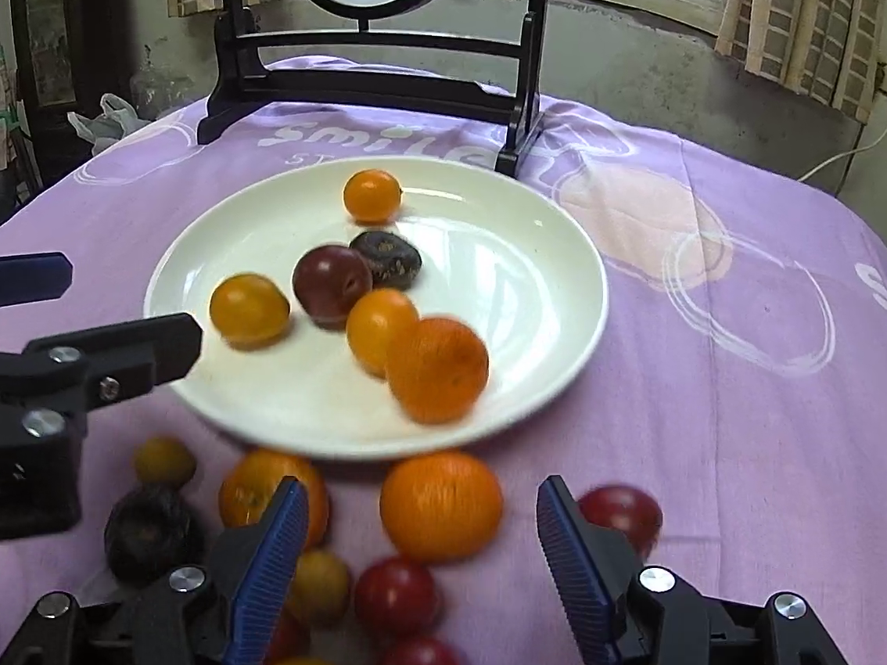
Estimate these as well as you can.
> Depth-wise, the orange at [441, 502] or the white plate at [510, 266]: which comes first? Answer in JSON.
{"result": "orange"}
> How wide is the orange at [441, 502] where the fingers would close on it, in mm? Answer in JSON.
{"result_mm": 43}
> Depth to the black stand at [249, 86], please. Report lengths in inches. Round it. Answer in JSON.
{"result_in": 19}
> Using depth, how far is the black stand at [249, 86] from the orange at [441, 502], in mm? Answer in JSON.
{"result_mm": 537}
